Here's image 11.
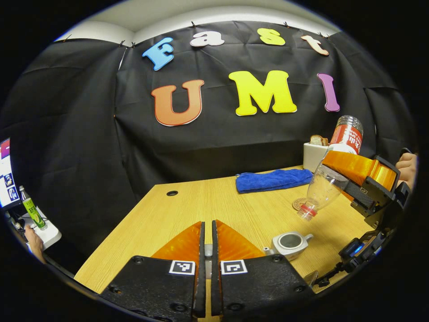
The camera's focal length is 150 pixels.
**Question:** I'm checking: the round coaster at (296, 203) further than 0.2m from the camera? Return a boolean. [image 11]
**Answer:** True

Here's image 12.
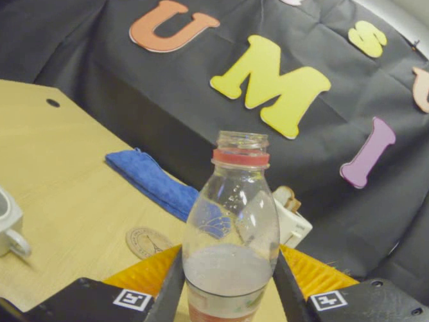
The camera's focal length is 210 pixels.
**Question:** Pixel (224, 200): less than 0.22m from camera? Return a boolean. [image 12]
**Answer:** True

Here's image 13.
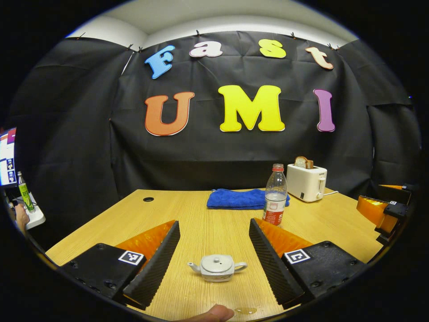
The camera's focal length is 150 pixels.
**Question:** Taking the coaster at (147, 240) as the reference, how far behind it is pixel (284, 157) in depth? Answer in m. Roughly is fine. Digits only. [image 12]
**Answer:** 0.34

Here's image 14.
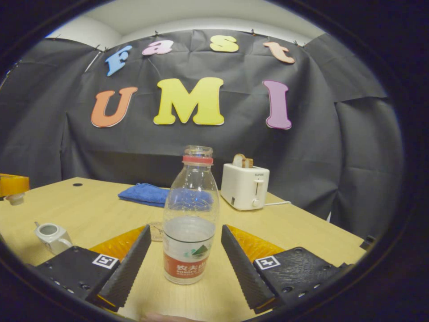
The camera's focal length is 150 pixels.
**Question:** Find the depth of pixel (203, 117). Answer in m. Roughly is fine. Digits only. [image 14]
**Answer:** 0.67

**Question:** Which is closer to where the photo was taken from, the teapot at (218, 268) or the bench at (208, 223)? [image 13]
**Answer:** teapot

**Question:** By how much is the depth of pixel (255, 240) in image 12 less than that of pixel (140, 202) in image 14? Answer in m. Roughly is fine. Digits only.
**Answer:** 0.34

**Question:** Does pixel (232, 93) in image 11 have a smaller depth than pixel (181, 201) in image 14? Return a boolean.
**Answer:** False

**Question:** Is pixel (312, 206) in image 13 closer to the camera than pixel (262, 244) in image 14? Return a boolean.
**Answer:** False

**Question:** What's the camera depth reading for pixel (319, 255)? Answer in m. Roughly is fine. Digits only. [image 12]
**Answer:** 0.67

